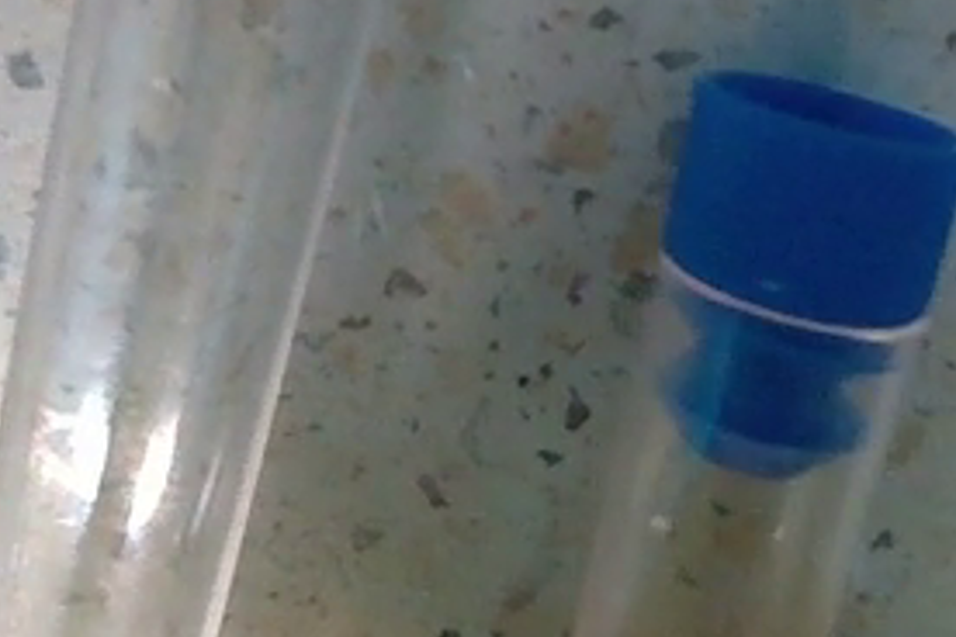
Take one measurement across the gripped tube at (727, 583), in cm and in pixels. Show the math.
Actual size ≈ 1.7 cm
Endpoints: (594, 550), (836, 611)
Apparent size = √((836 - 594)² + (611 - 550)²) = 250 px
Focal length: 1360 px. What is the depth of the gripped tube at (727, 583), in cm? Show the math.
Depth = focal length · actual size / apparent size = 1360 · 1.7 / 250 = 9.2 cm
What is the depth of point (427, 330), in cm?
8.4
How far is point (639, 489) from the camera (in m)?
0.088
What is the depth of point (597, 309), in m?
0.084
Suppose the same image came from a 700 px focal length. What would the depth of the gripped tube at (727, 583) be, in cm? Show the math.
Depth = focal length · actual size / apparent size = 700 · 1.7 / 250 = 4.8 cm
